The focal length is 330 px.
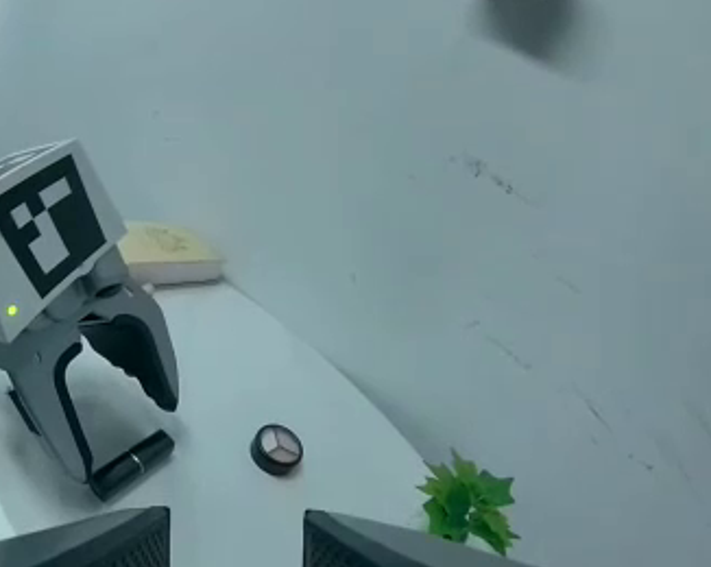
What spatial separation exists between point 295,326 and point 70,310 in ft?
1.251

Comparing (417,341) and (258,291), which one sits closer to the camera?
(417,341)

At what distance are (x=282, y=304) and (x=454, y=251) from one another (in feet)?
0.844

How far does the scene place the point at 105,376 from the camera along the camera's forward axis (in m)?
0.249

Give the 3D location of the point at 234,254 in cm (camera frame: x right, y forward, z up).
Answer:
(-19.8, 53.5, 5.5)

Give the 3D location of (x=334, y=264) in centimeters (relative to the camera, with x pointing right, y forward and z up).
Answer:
(-2.8, 47.5, 2.6)

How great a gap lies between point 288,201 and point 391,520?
43.2 centimetres

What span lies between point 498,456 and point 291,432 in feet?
0.966

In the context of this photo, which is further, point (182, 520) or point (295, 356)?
point (295, 356)

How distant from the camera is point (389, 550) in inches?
2.43

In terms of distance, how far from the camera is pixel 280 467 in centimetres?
26.4

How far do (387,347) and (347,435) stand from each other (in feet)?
0.442

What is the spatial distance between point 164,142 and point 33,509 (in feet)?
2.115

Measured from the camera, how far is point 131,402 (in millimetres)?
242

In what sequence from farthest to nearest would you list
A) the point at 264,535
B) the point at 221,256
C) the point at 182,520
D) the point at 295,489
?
1. the point at 221,256
2. the point at 295,489
3. the point at 264,535
4. the point at 182,520

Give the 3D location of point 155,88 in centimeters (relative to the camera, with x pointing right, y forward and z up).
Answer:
(-35.7, 55.7, 41.6)

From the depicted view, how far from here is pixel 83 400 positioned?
0.211 metres

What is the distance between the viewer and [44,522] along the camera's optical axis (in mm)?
113

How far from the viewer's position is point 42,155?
0.340 ft

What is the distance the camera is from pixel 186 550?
162mm

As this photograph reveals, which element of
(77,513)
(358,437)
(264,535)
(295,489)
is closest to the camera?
(77,513)

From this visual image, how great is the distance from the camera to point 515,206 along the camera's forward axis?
391 mm

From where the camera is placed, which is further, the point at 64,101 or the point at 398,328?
the point at 64,101
